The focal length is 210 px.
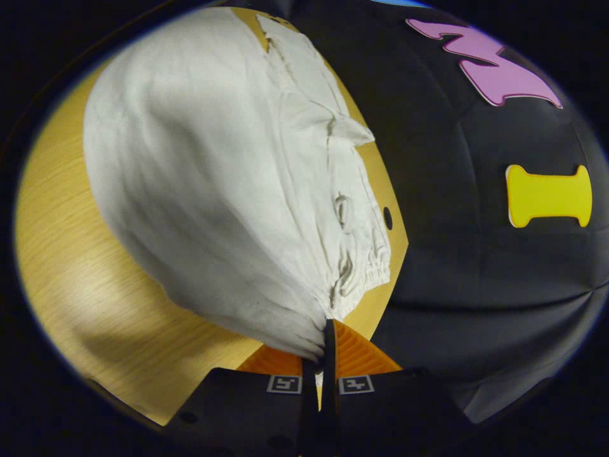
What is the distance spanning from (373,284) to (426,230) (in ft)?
1.159

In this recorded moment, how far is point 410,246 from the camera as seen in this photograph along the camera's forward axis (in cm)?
55.8

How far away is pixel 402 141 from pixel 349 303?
0.453m

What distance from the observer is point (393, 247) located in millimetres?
410

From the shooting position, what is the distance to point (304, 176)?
7.59 inches

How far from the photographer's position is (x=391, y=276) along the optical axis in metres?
0.359

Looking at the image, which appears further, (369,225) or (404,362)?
(404,362)

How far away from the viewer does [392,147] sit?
455mm

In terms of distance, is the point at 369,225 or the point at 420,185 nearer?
the point at 369,225

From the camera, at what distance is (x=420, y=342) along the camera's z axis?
390 mm

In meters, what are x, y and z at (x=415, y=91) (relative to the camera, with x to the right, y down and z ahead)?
(0.253, -0.373, 0.322)

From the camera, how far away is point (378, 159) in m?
0.465

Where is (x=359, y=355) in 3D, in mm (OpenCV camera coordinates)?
(27, 73, 82)

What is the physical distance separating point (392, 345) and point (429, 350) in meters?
0.109

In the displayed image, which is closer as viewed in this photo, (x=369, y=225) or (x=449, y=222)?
(x=369, y=225)

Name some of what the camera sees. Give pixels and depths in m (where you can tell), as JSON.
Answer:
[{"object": "black wall", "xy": [480, 286], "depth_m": 0.386}, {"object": "trousers", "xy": [214, 184]}, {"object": "gathered elastic waist", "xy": [369, 273], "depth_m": 0.254}]

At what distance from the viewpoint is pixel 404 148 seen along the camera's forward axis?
433 millimetres

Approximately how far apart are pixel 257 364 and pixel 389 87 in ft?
1.975
